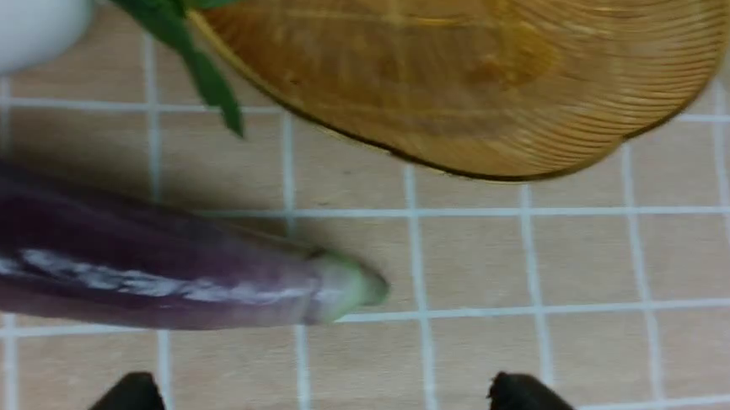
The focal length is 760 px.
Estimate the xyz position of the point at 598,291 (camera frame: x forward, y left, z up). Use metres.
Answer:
(0.317, -0.095, -0.036)

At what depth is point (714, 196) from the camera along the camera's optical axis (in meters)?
0.347

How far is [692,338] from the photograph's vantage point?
327 millimetres

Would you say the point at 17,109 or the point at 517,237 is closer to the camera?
the point at 17,109

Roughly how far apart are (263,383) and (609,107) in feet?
0.565

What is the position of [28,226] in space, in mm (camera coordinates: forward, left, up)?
(209, 95, -6)

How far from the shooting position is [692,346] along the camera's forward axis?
326 mm

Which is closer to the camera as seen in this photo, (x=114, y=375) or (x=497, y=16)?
(x=114, y=375)

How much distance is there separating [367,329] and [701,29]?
0.182m

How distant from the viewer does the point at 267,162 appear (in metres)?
0.280

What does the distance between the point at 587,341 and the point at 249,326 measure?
14.1 centimetres

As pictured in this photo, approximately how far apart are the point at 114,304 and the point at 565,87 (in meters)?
0.201

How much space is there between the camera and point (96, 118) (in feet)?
0.860

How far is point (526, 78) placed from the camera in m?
0.321

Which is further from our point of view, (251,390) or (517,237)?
(517,237)

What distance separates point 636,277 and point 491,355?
0.246 feet

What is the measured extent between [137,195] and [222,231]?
0.142ft

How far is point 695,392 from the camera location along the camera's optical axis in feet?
1.056

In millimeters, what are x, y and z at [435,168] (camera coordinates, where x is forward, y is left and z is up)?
(265, -24, 12)

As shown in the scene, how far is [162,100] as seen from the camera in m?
0.271

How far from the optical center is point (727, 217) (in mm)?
347
